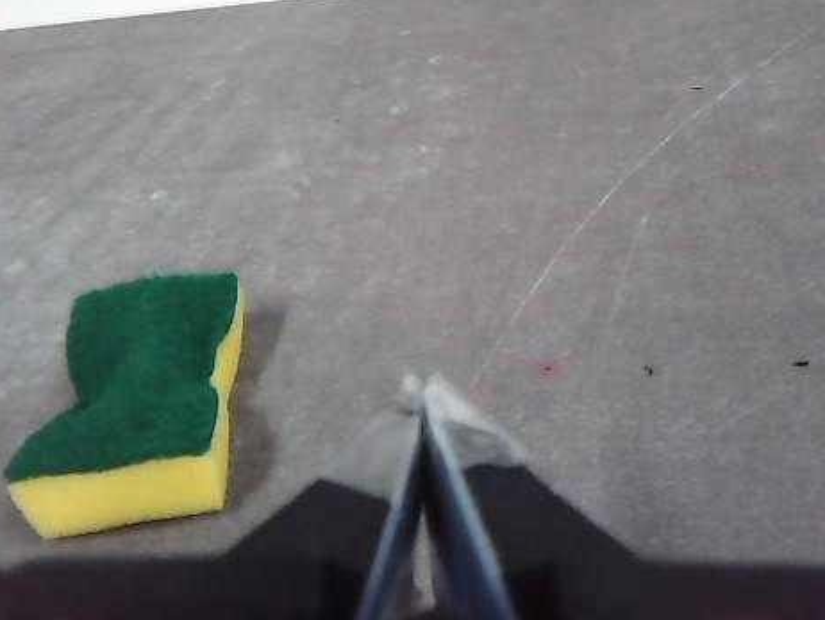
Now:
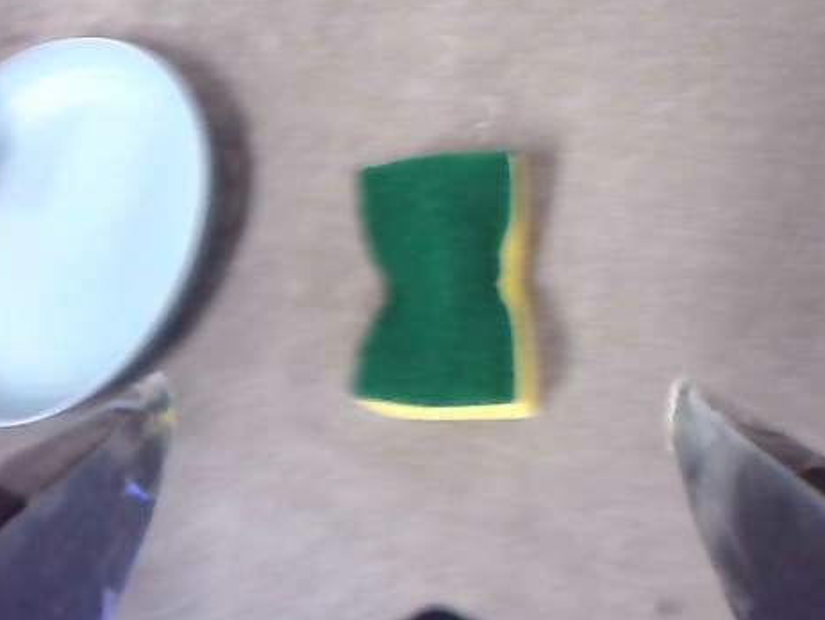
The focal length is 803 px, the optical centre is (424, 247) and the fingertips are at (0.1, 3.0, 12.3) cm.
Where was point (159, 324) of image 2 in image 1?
out of view
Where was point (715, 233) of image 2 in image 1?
[420, 351]
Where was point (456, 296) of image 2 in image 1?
[160, 372]
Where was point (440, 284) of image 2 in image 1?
[144, 360]
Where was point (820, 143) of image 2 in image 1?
[507, 289]
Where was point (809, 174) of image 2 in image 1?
[499, 308]
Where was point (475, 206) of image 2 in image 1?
[199, 307]
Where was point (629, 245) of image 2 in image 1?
[342, 368]
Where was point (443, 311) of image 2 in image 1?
[142, 382]
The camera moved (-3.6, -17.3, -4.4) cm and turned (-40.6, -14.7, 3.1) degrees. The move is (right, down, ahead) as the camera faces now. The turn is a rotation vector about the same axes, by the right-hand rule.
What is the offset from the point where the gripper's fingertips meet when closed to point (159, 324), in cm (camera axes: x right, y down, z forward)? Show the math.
Match in image 1: out of view, so can't triangulate
Estimated depth ≈ 36.1 cm
Right of the camera = (x - centre x) × depth / focal length = (159 - 424) × 36.1 / 803 = -11.9 cm
Down from the camera = (y - centre y) × depth / focal length = (324 - 247) × 36.1 / 803 = 3.5 cm
Offset = (right, down, depth) - fingertips = (-11.9, 3.5, 36.1) - (0.1, 3.0, 12.3) = (-12.0, 0.5, 23.8) cm
Between the fingers? no
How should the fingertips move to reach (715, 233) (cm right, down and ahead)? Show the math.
Match in image 1: (420, 351)
Lens distortion: small
With the camera's turn undone = (420, 351) rotated by (40.6, 14.7, -3.1) degrees = (649, -298)
Shift in y = -298 - 233 = -531 px
Pixels from centre = -298 - 247 = -545 px
Depth = (focal length × move down - pixels from centre × move ahead) / shift = (803 × (-17.3) - (-545) × (-4.4)) / (-531) = (-13891.9 - 2398) / (-531) = -16289.9 / (-531) = 30.7 cm
Right of the camera = (x - centre x) × depth / focal length = (715 - 424) × 30.7 / 803 = 11.1 cm
Down from the camera = (y - centre y) × depth / focal length = (233 - 247) × 30.7 / 803 = -0.5 cm
Offset = (right, down, depth) - fingertips = (11.1, -0.5, 30.7) - (0.1, 3.0, 12.3) = (11.0, -3.5, 18.4) cm
Between the fingers? no
